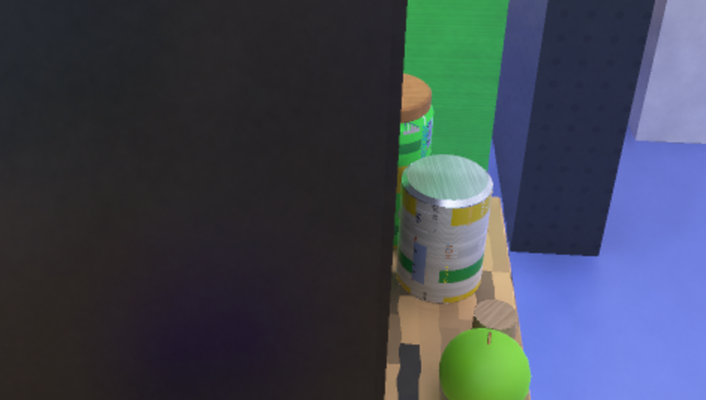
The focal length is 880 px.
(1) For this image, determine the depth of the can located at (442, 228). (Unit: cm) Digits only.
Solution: 71.2
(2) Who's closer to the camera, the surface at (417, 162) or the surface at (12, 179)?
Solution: surface at (12, 179)
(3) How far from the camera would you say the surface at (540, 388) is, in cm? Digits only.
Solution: 175.0
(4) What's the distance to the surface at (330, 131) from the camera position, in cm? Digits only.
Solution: 41.6
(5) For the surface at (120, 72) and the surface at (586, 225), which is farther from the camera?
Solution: surface at (586, 225)
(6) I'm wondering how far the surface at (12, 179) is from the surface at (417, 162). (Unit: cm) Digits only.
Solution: 38.1
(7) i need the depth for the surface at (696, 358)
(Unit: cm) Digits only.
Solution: 182.7
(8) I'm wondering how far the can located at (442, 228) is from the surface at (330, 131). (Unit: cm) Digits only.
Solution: 31.2
